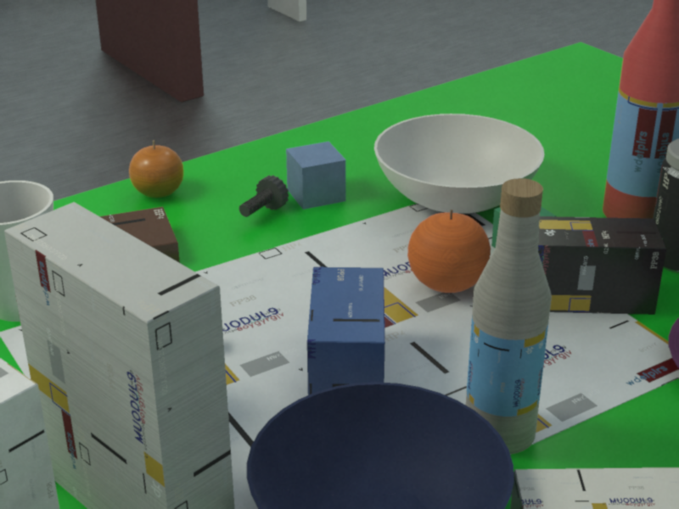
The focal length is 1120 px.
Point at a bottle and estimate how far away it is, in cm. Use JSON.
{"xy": [511, 321], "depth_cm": 85.1}
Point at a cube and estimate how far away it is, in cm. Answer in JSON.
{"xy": [316, 175], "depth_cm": 126.3}
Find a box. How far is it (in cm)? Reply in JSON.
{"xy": [602, 264], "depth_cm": 106.5}
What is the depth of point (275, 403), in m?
0.976
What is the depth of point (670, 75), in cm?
114.6
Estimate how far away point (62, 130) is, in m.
3.090
